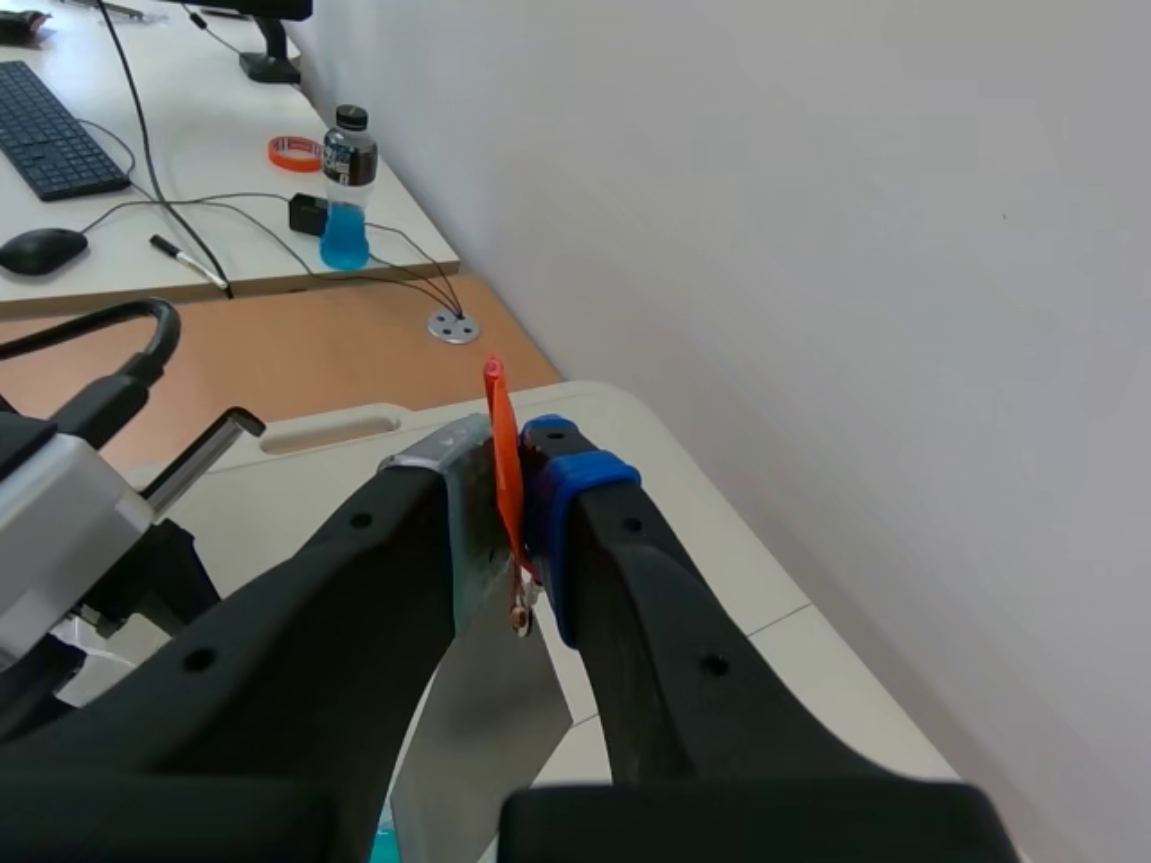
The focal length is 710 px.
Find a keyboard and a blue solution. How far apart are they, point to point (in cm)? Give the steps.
Keyboard: pixel (49, 148), depth ≈ 97.4 cm
Blue solution: pixel (346, 238), depth ≈ 98.0 cm
Offset in the image plane ≈ 43.8 cm
Depth offset = 98.0 - 97.4 = 0.6 cm
Total distance = √(offset in the image plane² + depth offset²) = √(43.8² + 0.6²) = 43.8 cm
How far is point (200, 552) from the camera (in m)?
0.425
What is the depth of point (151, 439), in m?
0.720
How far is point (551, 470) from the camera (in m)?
0.105
